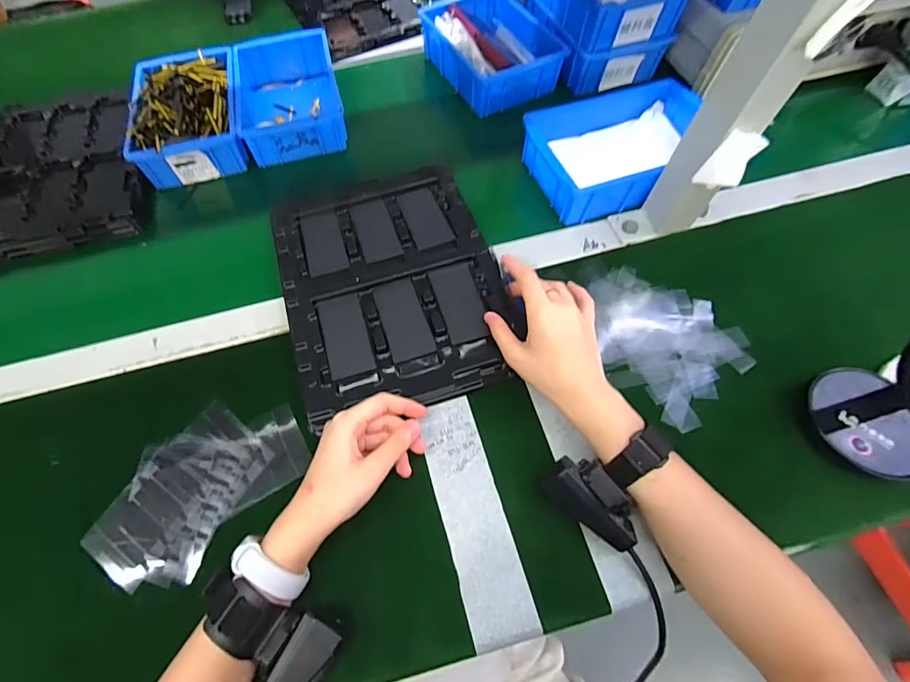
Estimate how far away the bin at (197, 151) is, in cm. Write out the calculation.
Edges: (185, 52), (185, 186)
True size ≈ 18.1 cm
Size in pixels = 186 − 52 = 134 px
Focal length ≈ 440 px
Depth = focal length × true size / size in pixels = 440 × 18.1 / 134 = 59.4 cm
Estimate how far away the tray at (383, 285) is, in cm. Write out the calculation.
Edges: (296, 376), (524, 317)
True size ≈ 24.7 cm
Size in pixels = √((524 − 296)² + (376 − 317)²) = 236 px
Depth = focal length × true size / size in pixels = 440 × 24.7 / 236 = 46.1 cm
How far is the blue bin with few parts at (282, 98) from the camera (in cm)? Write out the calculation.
Edges: (271, 36), (299, 161)
True size ≈ 17.9 cm
Size in pixels = √((299 − 271)² + (161 − 36)²) = 128 px
Depth = focal length × true size / size in pixels = 440 × 17.9 / 128 = 61.5 cm
